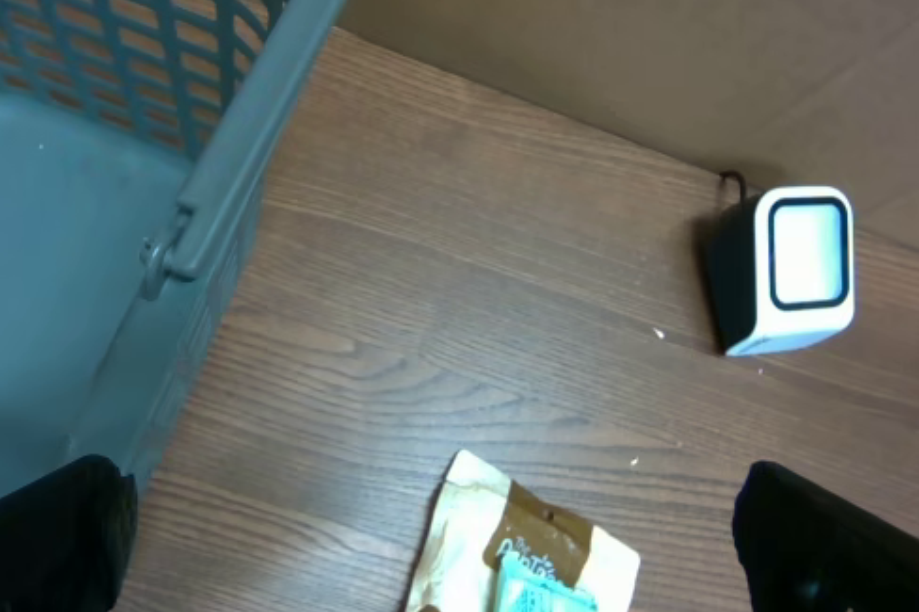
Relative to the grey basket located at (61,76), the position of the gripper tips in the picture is lower.
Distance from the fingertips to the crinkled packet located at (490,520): 0.350 meters.
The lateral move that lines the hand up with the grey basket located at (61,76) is 0.229 meters left.
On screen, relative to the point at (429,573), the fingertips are higher.
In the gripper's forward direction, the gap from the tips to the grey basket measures 0.331 meters.
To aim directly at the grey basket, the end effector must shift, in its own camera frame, up.
